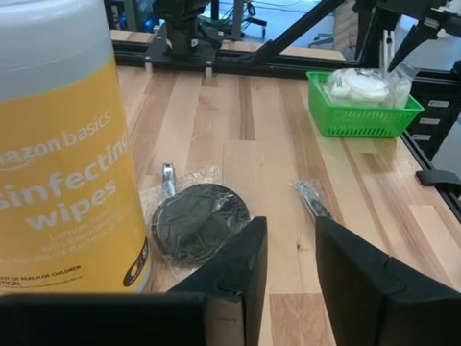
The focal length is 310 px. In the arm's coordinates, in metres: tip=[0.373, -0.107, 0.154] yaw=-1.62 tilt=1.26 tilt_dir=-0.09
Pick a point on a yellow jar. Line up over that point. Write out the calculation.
Yellow jar: at (45, 155)
Going straight down, the gripper lands: below the image
Gap right in the image ≈ -0.105 m
Gap up in the image ≈ 0.035 m
Image right, in the arm's axes = (cos(yaw), sin(yaw)) = (cos(-1.62), sin(-1.62)) = (-0.049, -0.999)
Image up, in the arm's axes = (-sin(yaw), cos(yaw)) = (0.999, -0.049)
Move = gap right × image right + gap up × image up = -0.105 × (-0.049, -0.999) + 0.035 × (0.999, -0.049) = (0.040, 0.103) m
New position = tip + move = (0.373, -0.107) + (0.040, 0.103) = (0.413, -0.004) m
Length of the move = √(0.040² + 0.103²) = 0.110 m
Lined up to begin with (within 0.02 m)? 0.110 ≥ 0.02, so no
